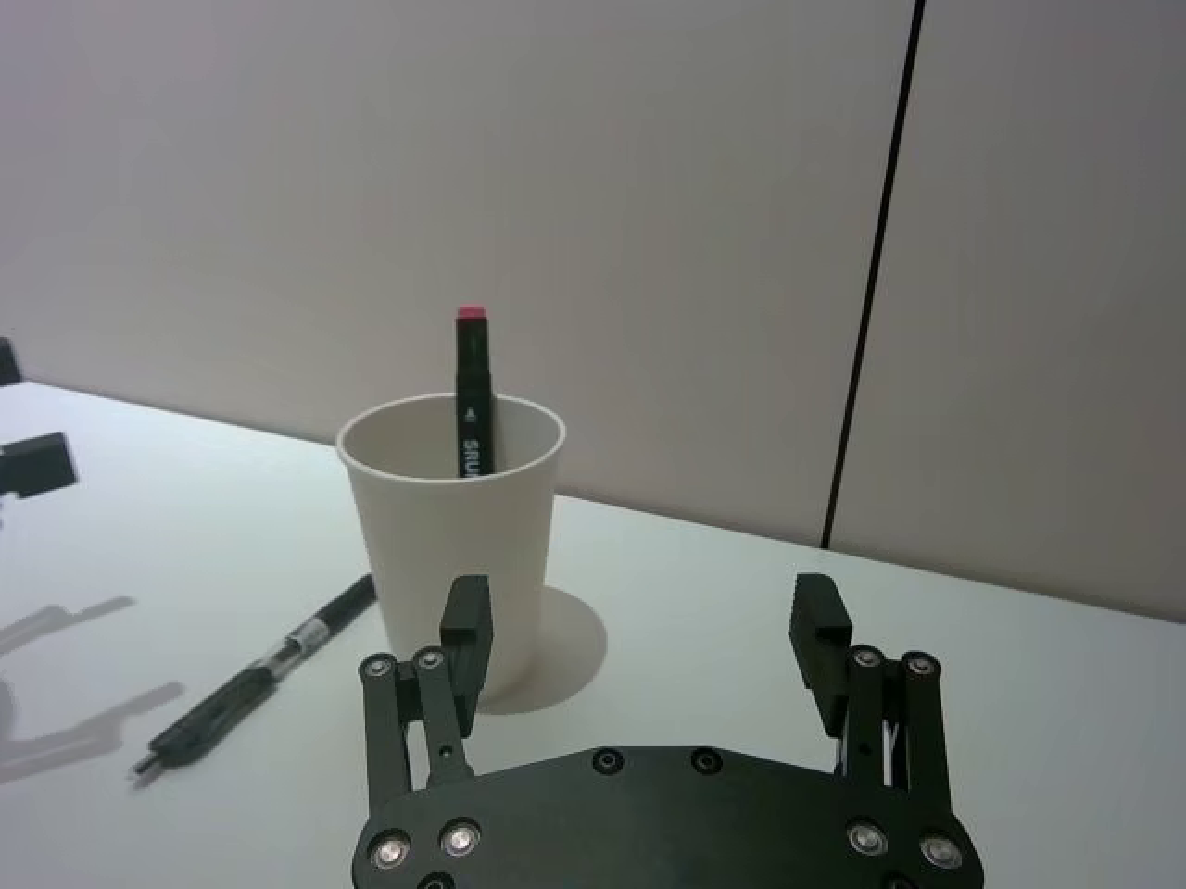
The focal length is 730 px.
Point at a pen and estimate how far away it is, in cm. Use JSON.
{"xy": [204, 726], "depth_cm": 28.0}
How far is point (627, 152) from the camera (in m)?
0.383
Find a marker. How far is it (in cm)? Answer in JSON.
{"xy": [475, 397], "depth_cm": 30.7}
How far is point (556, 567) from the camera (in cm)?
40.0
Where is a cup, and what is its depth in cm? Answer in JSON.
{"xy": [438, 526], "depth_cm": 25.6}
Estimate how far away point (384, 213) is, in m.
0.450
